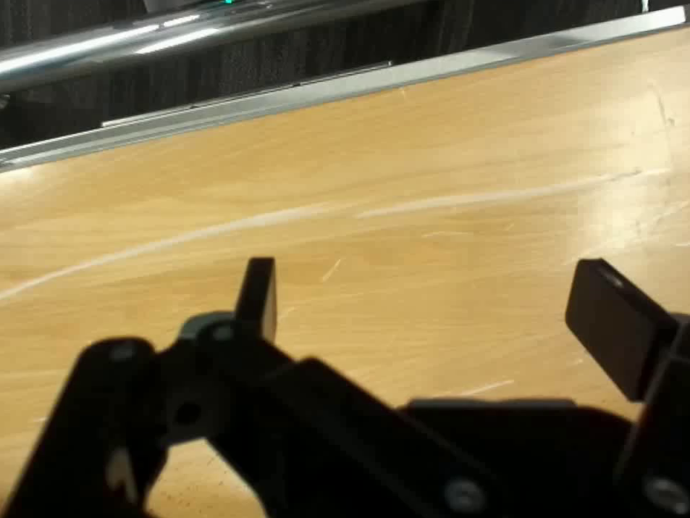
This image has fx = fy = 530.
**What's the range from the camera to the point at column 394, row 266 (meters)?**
0.329 m

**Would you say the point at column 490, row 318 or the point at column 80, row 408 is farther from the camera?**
The point at column 490, row 318

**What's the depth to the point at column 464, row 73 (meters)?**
0.302 m

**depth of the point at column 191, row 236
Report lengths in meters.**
0.317 m

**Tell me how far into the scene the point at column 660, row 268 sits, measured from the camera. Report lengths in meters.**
0.330 m

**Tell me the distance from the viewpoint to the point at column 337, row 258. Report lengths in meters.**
0.326 m

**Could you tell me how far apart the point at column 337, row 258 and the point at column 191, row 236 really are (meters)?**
0.089 m

